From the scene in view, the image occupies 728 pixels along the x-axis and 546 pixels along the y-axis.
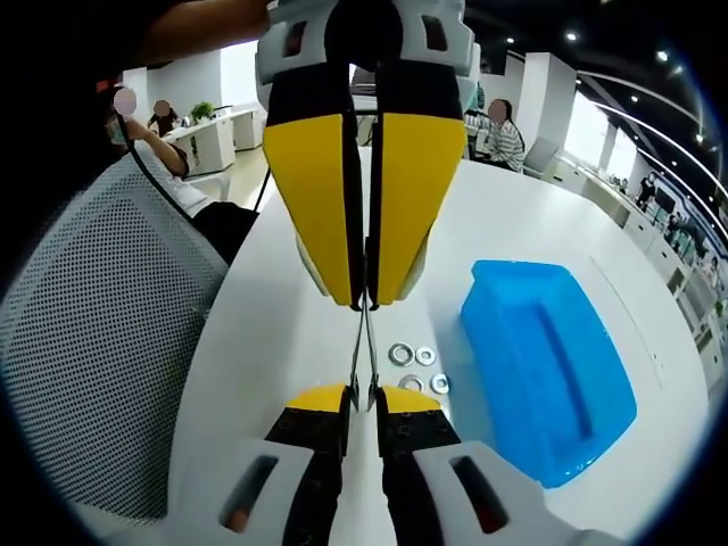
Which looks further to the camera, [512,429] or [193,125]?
[193,125]

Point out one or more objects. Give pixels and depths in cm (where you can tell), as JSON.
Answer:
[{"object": "tweezers", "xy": [372, 350]}, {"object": "container", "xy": [501, 330], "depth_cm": 13.4}, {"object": "counter", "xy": [286, 330], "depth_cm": 17.7}]

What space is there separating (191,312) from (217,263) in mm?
60

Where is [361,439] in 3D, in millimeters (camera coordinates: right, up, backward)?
(-3, -98, -123)

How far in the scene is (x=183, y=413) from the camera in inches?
4.45

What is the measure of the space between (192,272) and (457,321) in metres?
0.248

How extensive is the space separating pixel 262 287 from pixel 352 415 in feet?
0.450

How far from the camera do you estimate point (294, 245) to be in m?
0.254

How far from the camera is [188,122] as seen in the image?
2182 millimetres

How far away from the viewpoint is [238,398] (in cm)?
13.2

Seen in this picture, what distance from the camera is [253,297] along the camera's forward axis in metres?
0.197

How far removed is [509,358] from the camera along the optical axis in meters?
0.123

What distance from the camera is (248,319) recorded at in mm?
181

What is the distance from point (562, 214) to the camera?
433mm

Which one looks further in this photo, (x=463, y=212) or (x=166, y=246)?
(x=463, y=212)

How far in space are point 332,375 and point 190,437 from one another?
0.116 metres

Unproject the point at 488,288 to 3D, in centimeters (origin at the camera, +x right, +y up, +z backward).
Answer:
(8.4, -0.7, -15.0)

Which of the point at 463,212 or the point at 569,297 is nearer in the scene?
the point at 569,297
